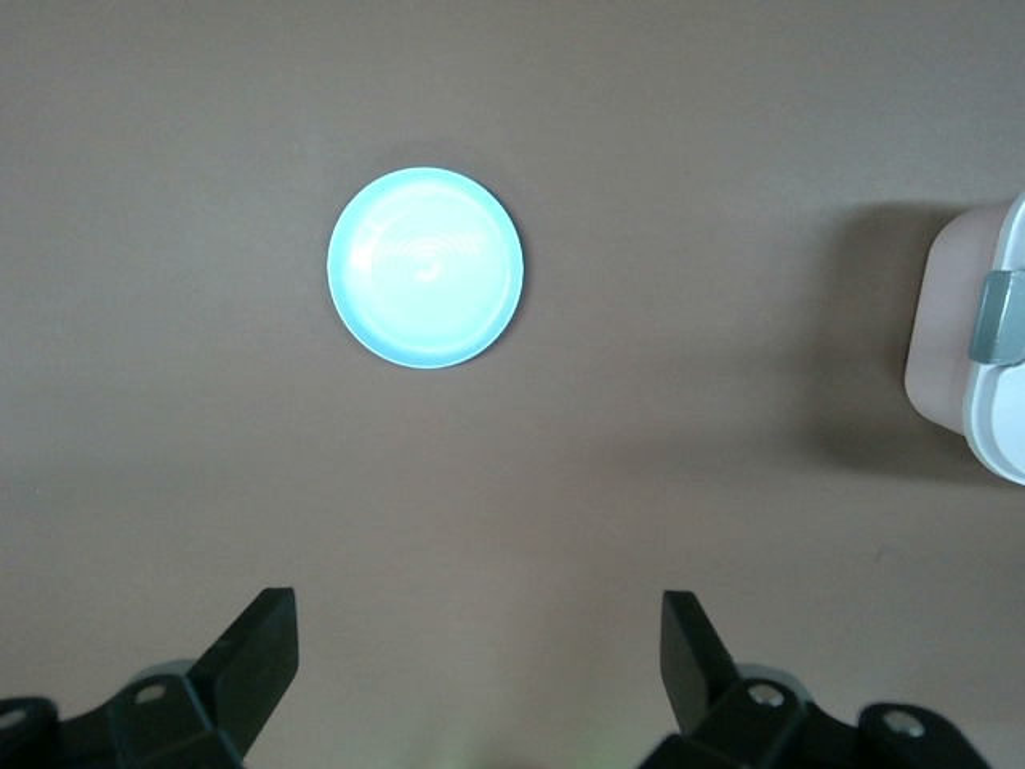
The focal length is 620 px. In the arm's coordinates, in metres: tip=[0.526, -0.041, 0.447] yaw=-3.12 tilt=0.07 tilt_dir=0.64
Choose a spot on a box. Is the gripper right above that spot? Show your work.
Box: pixel (980, 377)
Going straight down, the gripper lands at: (533, 395)
Gap right in the image ~ 0.324 m
Gap up in the image ~ 0.031 m
Image right, in the arm's axes = (cos(yaw), sin(yaw)) = (cos(-3.12), sin(-3.12)) = (-1.000, -0.022)
Image up, in the arm's axes = (-sin(yaw), cos(yaw)) = (0.022, -1.000)
Move = gap right * image right + gap up * image up = 0.324 * (-1.000, -0.022) + 0.031 * (0.022, -1.000) = (-0.323, -0.038) m
Goal = tip + move = (0.526, -0.041) + (-0.323, -0.038) = (0.203, -0.079) m
Distance to move = sqrt((-0.323)**2 + (-0.038)**2) = 0.325 m
Lined up (within 0.02 m)? 0.325 >= 0.02, so no
